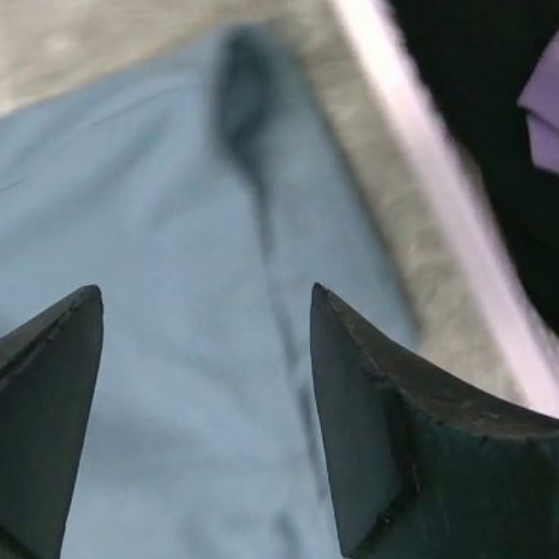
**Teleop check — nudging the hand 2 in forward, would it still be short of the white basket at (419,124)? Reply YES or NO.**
NO

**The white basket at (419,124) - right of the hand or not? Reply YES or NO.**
YES

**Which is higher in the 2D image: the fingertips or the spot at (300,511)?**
the fingertips

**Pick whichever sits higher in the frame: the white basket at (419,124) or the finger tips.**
the white basket at (419,124)

